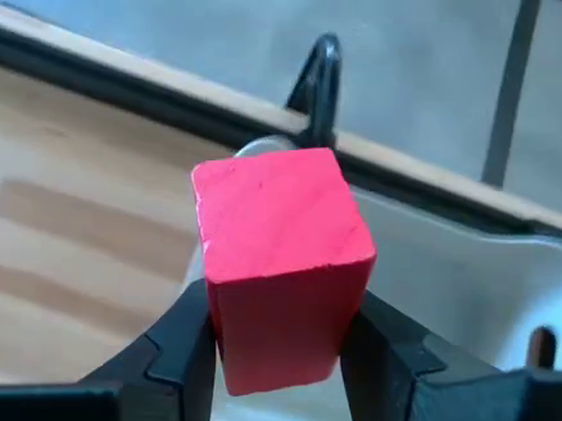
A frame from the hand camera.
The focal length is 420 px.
Does a 10 mm opening suffice to grasp the red block @ (280, 258) across its width? (Y/N) N.
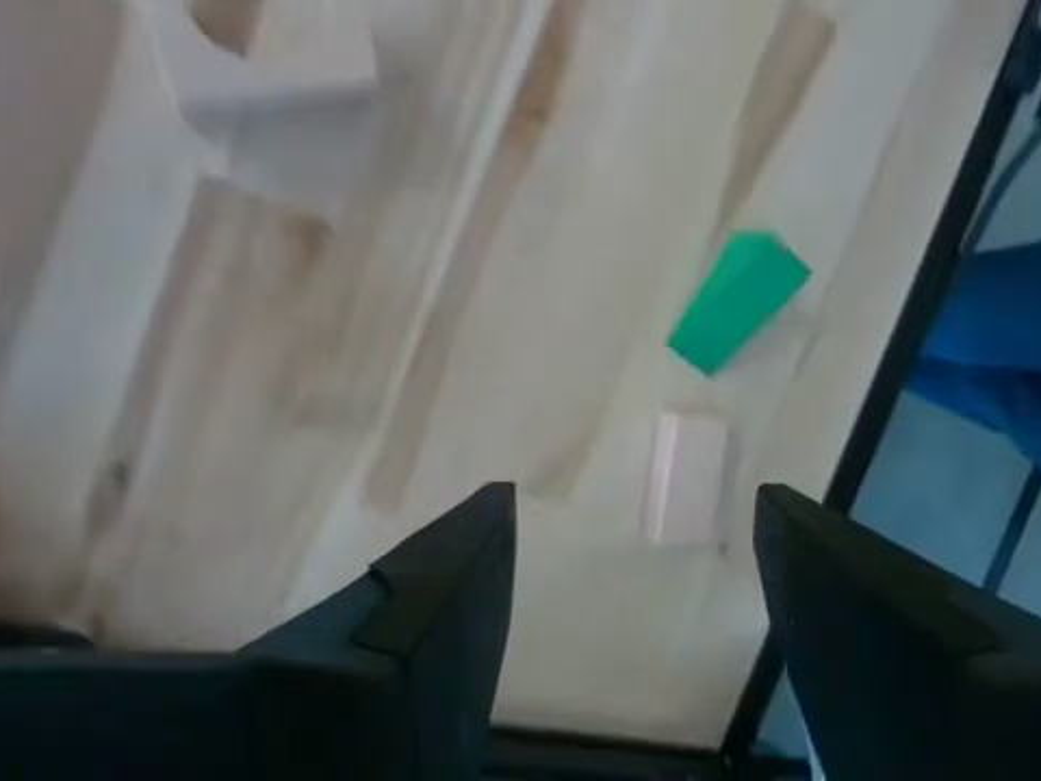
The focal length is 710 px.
Does a 10 mm opening suffice to grasp the green block @ (738, 302) across its width? (Y/N) N.
